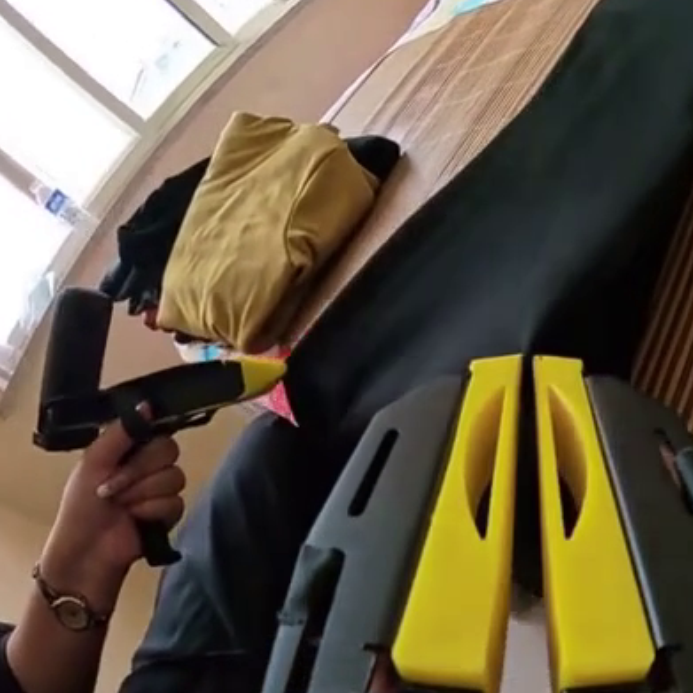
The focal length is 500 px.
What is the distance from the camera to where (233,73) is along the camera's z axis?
1535mm

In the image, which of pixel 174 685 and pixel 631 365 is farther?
pixel 174 685

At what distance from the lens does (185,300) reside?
66.2 centimetres

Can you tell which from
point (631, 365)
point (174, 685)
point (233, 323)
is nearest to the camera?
point (631, 365)

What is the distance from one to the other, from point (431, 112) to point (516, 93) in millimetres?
186

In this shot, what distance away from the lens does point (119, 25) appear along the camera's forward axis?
1529 mm

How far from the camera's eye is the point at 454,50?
2.724ft

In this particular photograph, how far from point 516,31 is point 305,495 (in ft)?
2.409

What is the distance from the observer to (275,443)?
534mm

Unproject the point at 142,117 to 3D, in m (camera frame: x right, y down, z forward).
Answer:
(-0.745, -0.766, 1.619)

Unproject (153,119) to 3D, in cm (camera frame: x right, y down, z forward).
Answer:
(-69.6, -75.0, 160.4)

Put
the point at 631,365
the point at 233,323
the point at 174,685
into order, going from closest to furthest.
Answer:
the point at 631,365 < the point at 174,685 < the point at 233,323

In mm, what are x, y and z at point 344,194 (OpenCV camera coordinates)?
(-8, -190, 624)

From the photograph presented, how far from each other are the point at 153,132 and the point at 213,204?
1118mm

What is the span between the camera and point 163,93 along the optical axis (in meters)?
1.644

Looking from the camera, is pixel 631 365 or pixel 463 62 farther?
pixel 463 62

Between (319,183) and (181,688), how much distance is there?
0.559 m

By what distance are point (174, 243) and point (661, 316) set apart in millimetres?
658

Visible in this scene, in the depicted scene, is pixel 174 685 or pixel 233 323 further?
pixel 233 323

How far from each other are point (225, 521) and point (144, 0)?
1.876m

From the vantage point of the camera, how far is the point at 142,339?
60.86 inches

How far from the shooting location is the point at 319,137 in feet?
2.132

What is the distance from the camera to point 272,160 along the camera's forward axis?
68.2 cm
